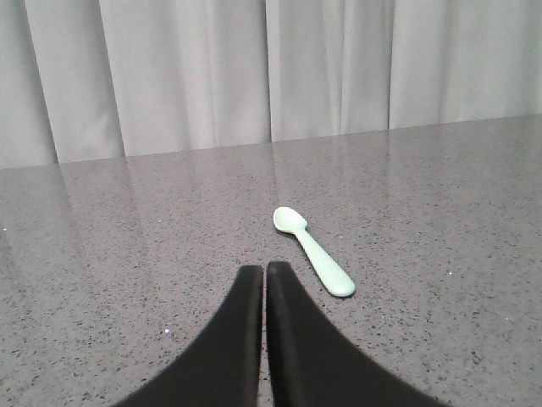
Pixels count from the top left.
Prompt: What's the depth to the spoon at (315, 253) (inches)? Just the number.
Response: 14.7

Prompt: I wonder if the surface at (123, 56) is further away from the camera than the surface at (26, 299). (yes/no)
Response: Yes

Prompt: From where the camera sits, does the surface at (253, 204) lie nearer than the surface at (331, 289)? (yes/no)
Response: No

